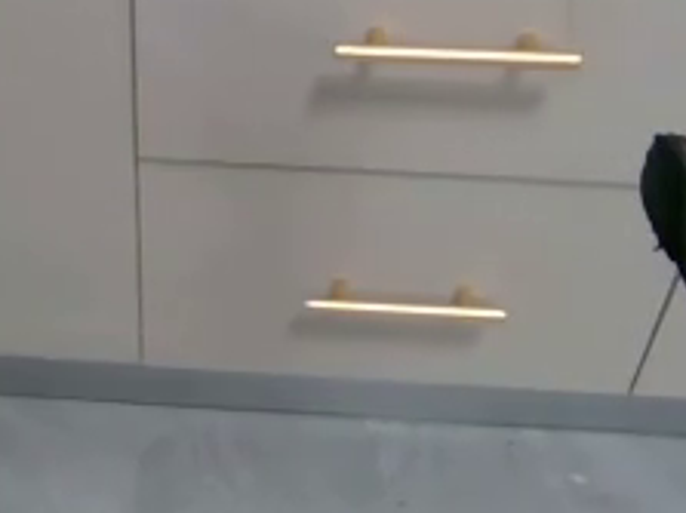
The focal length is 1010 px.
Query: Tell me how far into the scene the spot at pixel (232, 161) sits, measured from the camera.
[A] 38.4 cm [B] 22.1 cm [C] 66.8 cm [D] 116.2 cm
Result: [C]
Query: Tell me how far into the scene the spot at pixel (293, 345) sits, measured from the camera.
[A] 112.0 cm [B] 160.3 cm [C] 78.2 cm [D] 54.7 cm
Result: [C]
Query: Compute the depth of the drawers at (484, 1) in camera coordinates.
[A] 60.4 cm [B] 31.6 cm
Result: [A]
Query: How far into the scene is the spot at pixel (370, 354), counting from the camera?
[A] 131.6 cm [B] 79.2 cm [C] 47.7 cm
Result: [B]
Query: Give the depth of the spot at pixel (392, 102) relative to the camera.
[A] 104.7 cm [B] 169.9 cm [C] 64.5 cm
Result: [C]
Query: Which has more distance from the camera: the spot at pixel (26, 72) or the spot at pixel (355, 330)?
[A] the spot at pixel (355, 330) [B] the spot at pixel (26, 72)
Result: [A]
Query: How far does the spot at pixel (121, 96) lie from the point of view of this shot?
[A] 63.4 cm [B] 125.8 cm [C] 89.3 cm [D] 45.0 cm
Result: [A]
